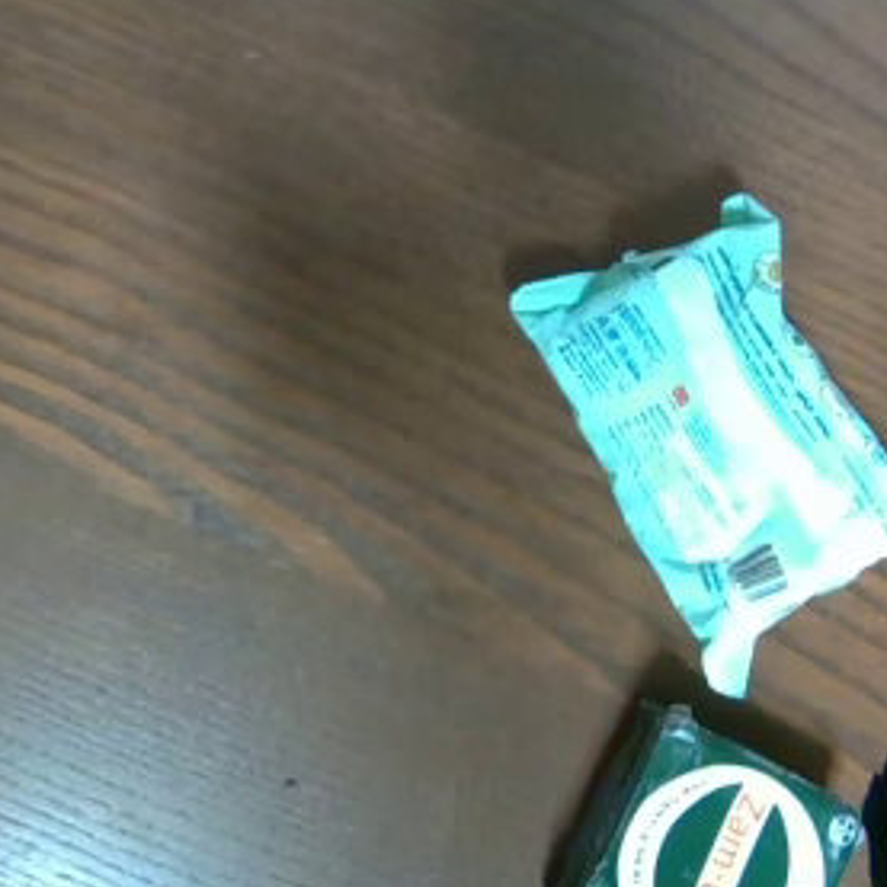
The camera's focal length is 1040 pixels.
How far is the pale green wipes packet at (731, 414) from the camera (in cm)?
27.2
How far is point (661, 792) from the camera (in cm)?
26.9
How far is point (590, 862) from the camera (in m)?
0.273
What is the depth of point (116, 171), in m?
0.304
